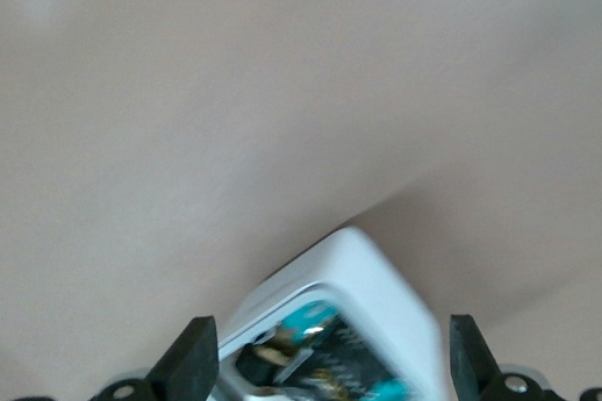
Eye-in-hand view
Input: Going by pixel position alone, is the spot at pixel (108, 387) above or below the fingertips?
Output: Below.
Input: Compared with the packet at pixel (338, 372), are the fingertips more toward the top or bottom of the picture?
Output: Top.
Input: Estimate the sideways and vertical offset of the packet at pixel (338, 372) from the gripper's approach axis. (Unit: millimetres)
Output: left 6, down 122
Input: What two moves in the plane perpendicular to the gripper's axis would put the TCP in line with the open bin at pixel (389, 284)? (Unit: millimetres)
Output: right 36, down 69
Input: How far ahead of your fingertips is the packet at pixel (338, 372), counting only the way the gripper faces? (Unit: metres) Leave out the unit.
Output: 0.168
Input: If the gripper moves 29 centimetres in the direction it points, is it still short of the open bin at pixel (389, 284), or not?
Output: No.
